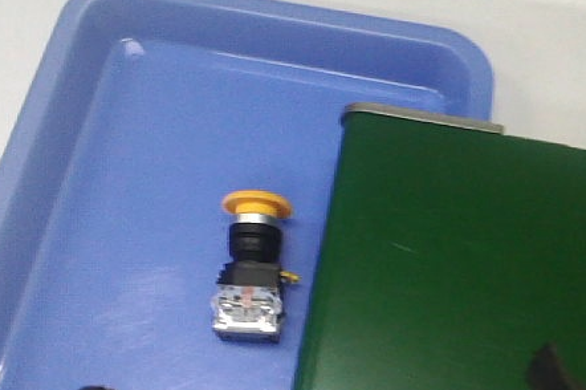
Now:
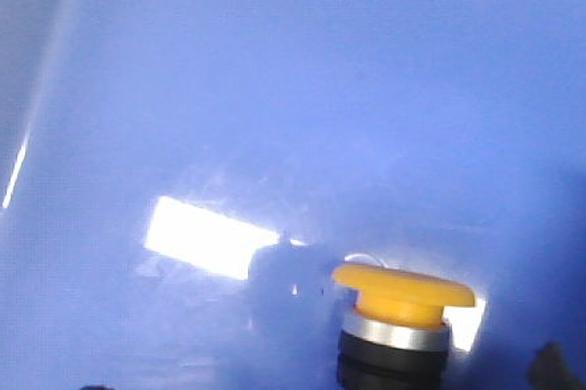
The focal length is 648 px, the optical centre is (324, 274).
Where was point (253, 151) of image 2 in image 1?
[186, 163]
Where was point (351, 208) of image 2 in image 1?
[236, 184]
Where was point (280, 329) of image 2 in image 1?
[203, 243]
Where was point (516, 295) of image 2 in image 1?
[320, 214]
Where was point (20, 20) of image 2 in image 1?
[74, 113]
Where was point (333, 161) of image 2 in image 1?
[225, 164]
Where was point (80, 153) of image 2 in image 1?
[100, 171]
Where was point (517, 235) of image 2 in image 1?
[318, 187]
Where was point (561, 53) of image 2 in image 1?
[329, 110]
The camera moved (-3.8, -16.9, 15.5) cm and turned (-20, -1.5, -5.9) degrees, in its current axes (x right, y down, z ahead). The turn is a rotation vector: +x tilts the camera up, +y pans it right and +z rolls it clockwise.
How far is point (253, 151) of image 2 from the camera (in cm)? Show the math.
In image 1: (186, 163)
Lens distortion: small
Without the rotation = (186, 163) rotated by (20, 1.5, 5.9) degrees = (212, -110)
Disparity in y = -110 - 151 = -261 px
Pixels from centre = -110 - 274 = -384 px
Depth = (focal length * move down - pixels from centre * move ahead) / disparity = (648 * (-16.9) - (-384) * 15.5) / (-261) = (-10951.2 - (-5952)) / (-261) = -4999.2 / (-261) = 19.2 cm
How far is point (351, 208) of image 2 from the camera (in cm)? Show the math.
In image 1: (236, 184)
Lens distortion: small
Without the rotation = (236, 184) rotated by (20, 1.5, 5.9) degrees = (267, -77)
Disparity in y = -77 - 208 = -285 px
Pixels from centre = -77 - 274 = -351 px
Depth = (focal length * move down - pixels from centre * move ahead) / disparity = (648 * (-16.9) - (-351) * 15.5) / (-285) = (-10951.2 - (-5440.5)) / (-285) = -5510.7 / (-285) = 19.3 cm
